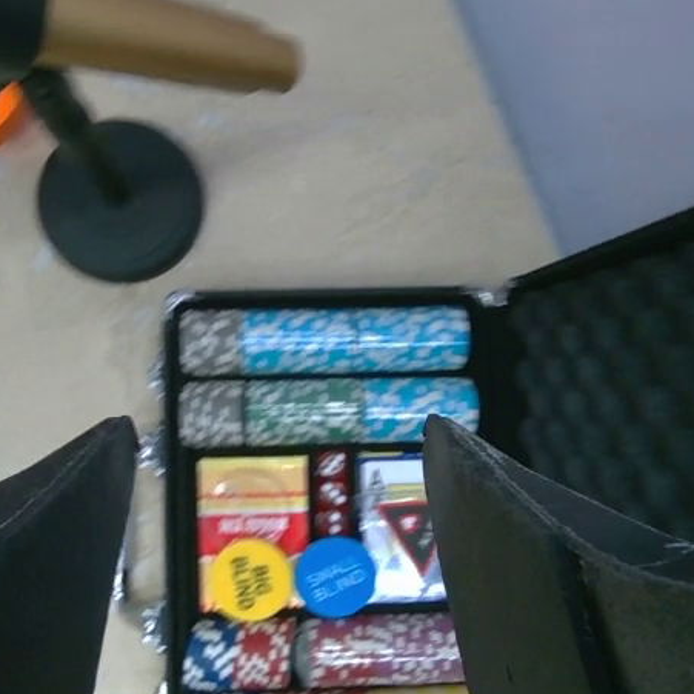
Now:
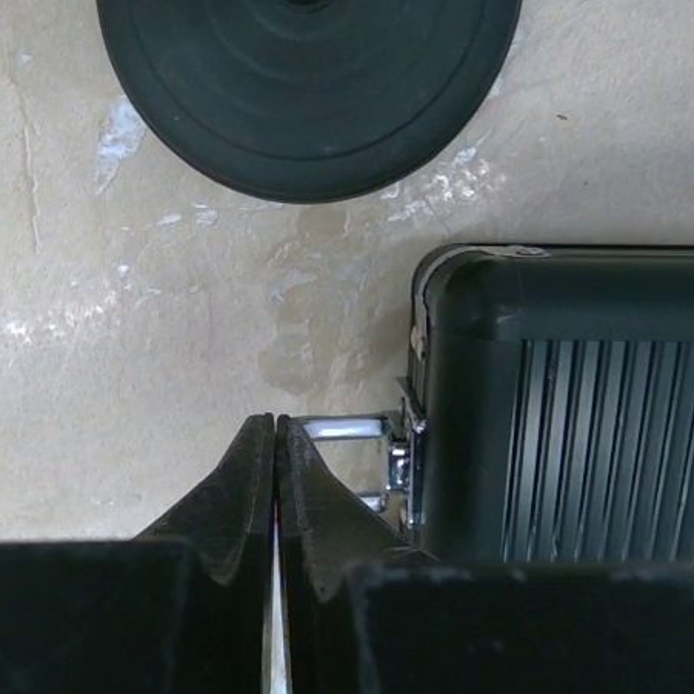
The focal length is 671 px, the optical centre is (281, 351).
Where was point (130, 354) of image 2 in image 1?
[41, 355]
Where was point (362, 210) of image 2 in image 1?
[147, 287]
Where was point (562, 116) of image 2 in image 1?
[227, 248]
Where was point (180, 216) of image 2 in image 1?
[68, 292]
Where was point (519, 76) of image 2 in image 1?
[209, 233]
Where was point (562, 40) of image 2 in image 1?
[224, 220]
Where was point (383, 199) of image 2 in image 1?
[156, 282]
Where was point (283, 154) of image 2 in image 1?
[110, 262]
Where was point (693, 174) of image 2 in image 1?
[283, 269]
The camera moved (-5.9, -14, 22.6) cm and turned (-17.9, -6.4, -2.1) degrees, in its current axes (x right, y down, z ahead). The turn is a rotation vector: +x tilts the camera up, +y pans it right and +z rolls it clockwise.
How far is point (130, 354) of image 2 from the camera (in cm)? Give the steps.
Match in image 1: (41, 355)
Lens distortion: small
Corrected for the turn = (41, 355) rotated by (17.9, 6.4, 2.1) degrees = (117, 134)
Disparity in y = 134 - 354 = -220 px
Pixels from centre = 134 - 351 = -217 px
Depth = (focal length * move down - pixels from centre * move ahead) / disparity = (671 * (-14) - (-217) * 22.6) / (-220) = (-9394 - (-4904.2)) / (-220) = -4489.8 / (-220) = 20.4 cm
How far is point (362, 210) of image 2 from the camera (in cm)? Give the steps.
Match in image 1: (147, 287)
Lens distortion: small
Corrected for the turn = (147, 287) rotated by (17.9, 6.4, 2.1) degrees = (223, 60)
Disparity in y = 60 - 210 = -150 px
Pixels from centre = 60 - 351 = -291 px
Depth = (focal length * move down - pixels from centre * move ahead) / disparity = (671 * (-14) - (-291) * 22.6) / (-150) = (-9394 - (-6576.6)) / (-150) = -2817.4 / (-150) = 18.8 cm
